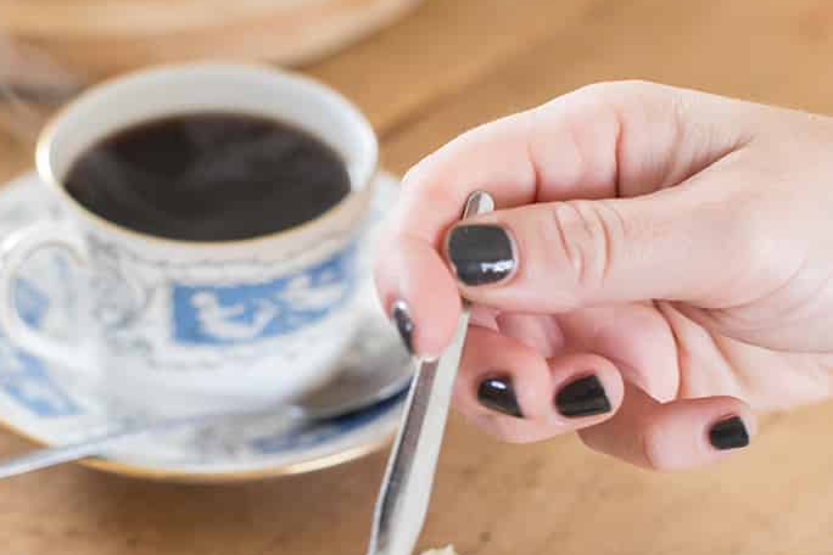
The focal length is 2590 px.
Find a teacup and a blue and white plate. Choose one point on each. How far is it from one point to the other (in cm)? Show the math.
Teacup: pixel (193, 282), depth ≈ 64.1 cm
Blue and white plate: pixel (84, 399), depth ≈ 66.8 cm
Gap across the image ≈ 4.1 cm
Depth gap = 66.8 − 64.1 = 2.7 cm
Distance = √(gap across the image² + depth gap²) = √(4.1² + 2.7²) = 4.9 cm
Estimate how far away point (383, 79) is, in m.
0.831
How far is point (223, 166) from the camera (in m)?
0.683
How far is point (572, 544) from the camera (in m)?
0.642
